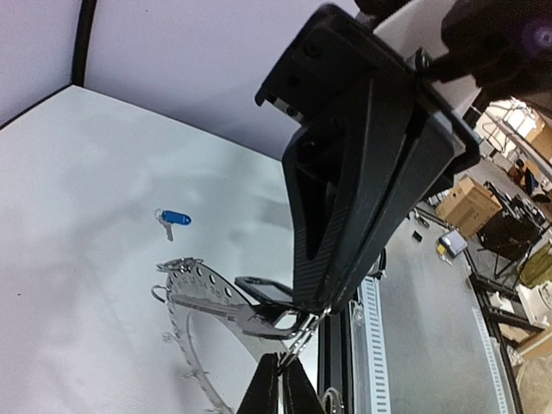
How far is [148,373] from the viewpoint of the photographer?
28.4 cm

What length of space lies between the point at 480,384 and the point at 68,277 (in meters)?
0.763

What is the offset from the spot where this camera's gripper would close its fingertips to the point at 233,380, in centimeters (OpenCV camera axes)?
(-4.8, 15.4, 22.5)

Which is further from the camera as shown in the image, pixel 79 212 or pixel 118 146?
pixel 118 146

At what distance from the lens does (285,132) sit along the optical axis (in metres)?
0.721

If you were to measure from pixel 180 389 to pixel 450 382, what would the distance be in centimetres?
47.4

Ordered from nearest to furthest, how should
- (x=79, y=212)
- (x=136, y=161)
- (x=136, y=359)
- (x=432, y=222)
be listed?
(x=136, y=359) → (x=79, y=212) → (x=136, y=161) → (x=432, y=222)

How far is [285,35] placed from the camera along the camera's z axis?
1.891 feet

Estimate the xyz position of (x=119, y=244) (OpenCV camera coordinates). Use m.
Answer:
(-0.219, 0.051, 0.390)

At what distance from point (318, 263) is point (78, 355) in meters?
0.324

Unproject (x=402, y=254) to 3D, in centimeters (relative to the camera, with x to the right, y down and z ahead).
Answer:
(31.0, 10.6, 64.8)

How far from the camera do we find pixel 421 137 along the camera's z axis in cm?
9.2

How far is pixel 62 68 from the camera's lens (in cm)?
58.1

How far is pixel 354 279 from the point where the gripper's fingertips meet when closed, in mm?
41

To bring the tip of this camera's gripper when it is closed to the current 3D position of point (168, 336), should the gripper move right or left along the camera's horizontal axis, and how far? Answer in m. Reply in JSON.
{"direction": "left", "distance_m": 0.128}

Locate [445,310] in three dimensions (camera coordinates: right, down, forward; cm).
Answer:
(39.3, 22.9, 56.1)

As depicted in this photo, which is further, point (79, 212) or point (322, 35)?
point (79, 212)

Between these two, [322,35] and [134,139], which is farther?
[134,139]

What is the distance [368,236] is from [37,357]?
1.189 feet

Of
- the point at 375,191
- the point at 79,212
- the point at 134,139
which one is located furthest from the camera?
the point at 134,139

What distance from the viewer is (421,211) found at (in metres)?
0.855

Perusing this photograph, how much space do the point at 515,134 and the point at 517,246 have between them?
10.149 ft

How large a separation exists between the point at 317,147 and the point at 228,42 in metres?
0.598

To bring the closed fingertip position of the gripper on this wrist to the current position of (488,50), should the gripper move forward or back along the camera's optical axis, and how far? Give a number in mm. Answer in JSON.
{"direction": "back", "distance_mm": 29}

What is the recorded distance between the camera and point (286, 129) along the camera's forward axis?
0.716 metres

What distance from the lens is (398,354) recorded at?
1.419 feet

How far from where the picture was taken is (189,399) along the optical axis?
28.0 centimetres
